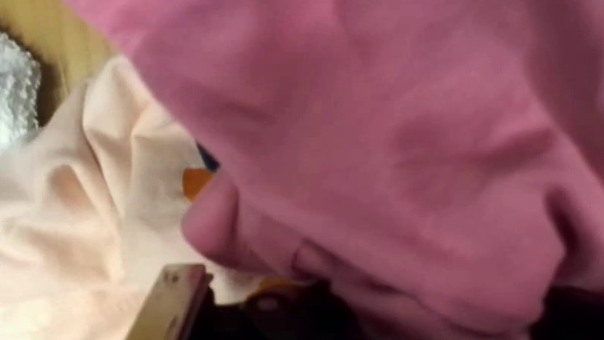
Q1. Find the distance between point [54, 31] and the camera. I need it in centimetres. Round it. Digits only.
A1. 22

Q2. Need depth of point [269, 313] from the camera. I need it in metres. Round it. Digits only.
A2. 0.11

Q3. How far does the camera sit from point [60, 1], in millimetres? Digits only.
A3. 214

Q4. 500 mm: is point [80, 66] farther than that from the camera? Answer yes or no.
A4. No

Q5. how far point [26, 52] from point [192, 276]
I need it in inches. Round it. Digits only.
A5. 5

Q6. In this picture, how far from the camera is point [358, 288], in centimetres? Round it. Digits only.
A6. 12

